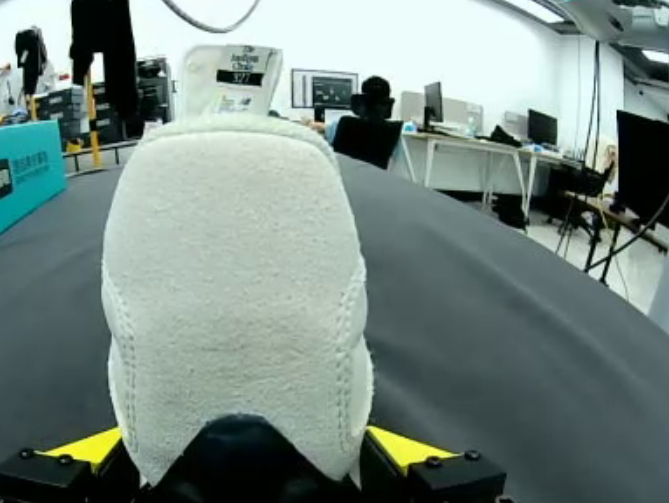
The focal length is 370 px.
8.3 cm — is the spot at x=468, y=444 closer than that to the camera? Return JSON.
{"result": false}
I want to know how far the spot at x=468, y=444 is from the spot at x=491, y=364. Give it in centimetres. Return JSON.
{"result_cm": 6.4}
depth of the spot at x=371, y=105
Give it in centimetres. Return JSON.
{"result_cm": 218.6}
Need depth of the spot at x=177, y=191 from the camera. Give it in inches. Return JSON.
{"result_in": 2.9}
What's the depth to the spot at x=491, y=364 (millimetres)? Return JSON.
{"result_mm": 189}
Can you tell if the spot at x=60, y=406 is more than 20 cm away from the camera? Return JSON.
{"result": false}
